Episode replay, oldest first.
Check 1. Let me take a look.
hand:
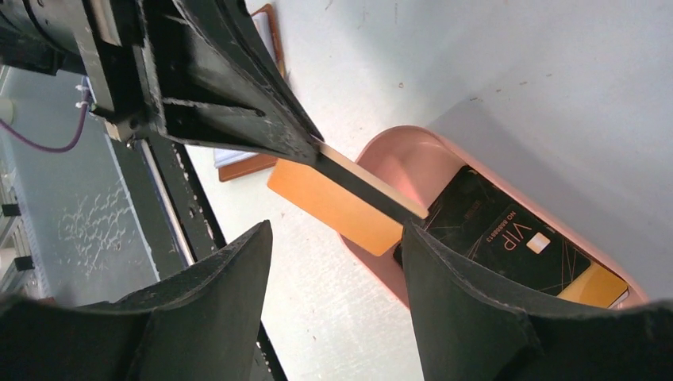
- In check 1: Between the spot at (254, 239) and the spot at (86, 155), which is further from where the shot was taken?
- It would be the spot at (86, 155).
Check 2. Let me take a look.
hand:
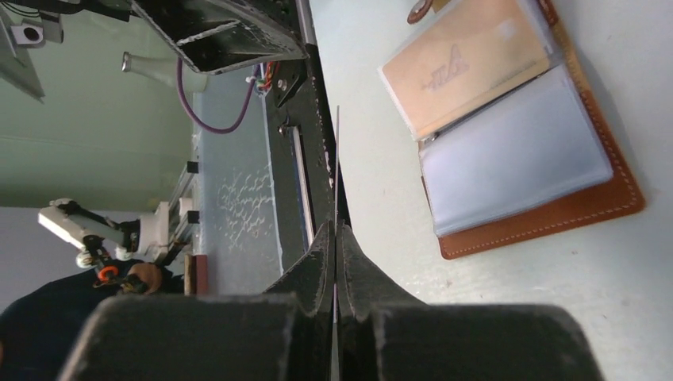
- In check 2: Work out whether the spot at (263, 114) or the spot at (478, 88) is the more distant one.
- That would be the spot at (263, 114).
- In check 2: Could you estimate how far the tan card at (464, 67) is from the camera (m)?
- Its depth is about 0.193 m.
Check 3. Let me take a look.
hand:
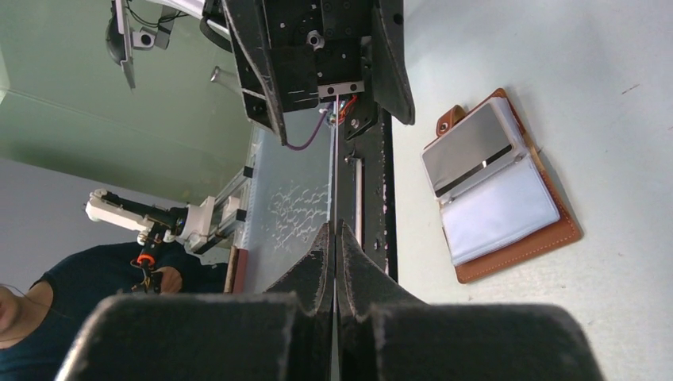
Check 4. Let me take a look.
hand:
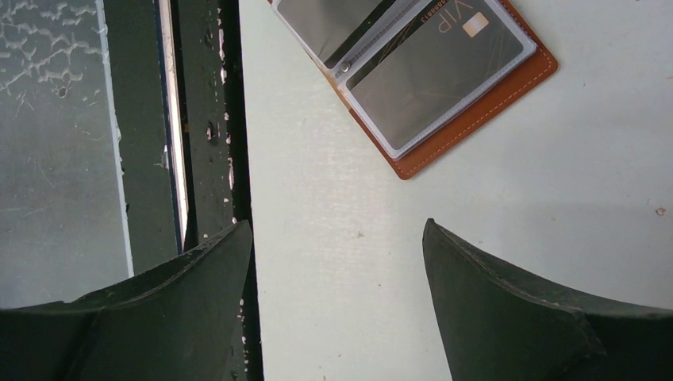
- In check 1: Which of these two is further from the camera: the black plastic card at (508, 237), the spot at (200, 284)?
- The black plastic card at (508, 237) is farther.
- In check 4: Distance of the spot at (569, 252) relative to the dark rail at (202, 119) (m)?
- Roughly 0.263 m in a straight line.
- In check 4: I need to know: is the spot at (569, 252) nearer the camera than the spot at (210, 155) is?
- Yes.
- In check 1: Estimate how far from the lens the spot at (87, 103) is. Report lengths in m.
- Its depth is about 0.534 m.
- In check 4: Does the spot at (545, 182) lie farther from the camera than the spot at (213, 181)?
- No.
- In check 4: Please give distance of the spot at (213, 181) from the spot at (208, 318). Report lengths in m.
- My estimate is 0.187 m.
